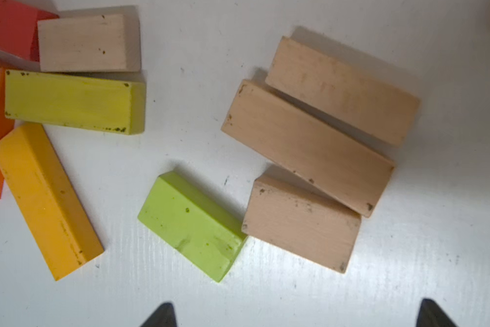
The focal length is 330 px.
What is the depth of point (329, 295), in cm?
19.5
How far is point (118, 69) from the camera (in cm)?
19.8
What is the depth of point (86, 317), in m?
0.23
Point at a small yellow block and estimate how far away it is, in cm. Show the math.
Position in the image: (47, 98)
Edges: (72, 126), (77, 76)
Span in the image = √((77 - 72)² + (126 - 76)²) = 50 px
Real span ≈ 2.9 cm
Depth = focal length · real span / span in the image = 330 · 2.9 / 50 = 19.1 cm
